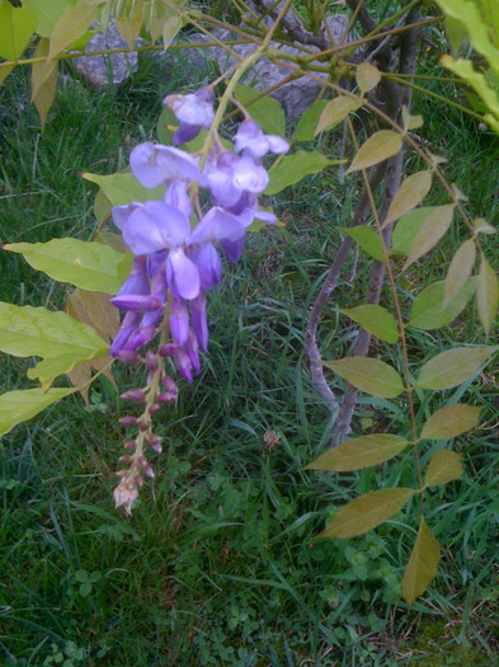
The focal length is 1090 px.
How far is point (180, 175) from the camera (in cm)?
46.2
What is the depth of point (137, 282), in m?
0.478
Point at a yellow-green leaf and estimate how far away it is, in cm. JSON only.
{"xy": [78, 263], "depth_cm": 54.4}
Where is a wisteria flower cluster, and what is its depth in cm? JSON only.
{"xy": [179, 259], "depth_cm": 45.6}
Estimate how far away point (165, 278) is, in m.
0.466
